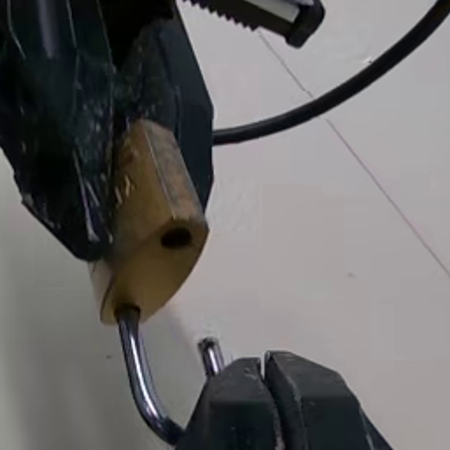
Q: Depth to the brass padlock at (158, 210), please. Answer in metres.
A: 0.102 m
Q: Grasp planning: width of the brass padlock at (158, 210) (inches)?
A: 0.6 in
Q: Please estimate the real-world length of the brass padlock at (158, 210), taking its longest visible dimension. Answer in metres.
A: 0.029 m
